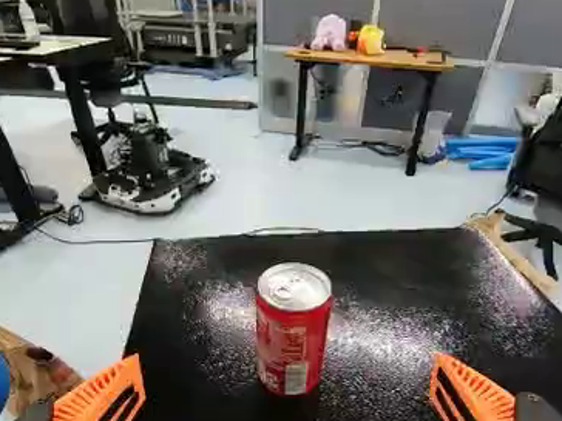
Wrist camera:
Estimate the distance from the camera to the spot at pixel (253, 252). (in m) Reply in plain English.
Measured from the camera, the spot at pixel (253, 252) is 0.49 m away.
The spot at pixel (87, 218) and the spot at pixel (223, 384): which of them is farther from the lens? Reply in plain English.
Comparing the spot at pixel (87, 218) with the spot at pixel (223, 384), the object at greater depth is the spot at pixel (87, 218).
what is distance of the spot at pixel (508, 0) to the camera
(in m) Reply in plain English.
From the viewpoint of this photo, the spot at pixel (508, 0) is 2.70 m away.
Which sits closer to the camera, the spot at pixel (485, 313) or the spot at pixel (332, 216), in this frame? Reply in plain English.
Between the spot at pixel (485, 313) and the spot at pixel (332, 216), the one that comes first in depth is the spot at pixel (485, 313).
What's the straight distance from the spot at pixel (87, 218) over to the spot at pixel (332, 216) in m? Reply in plain English.
The 3D distance between the spot at pixel (87, 218) and the spot at pixel (332, 216) comes to 1.39 m.
In this photo, does the spot at pixel (59, 310) lie less than 0.7 m from the point the shot was taken from? True or false?
False
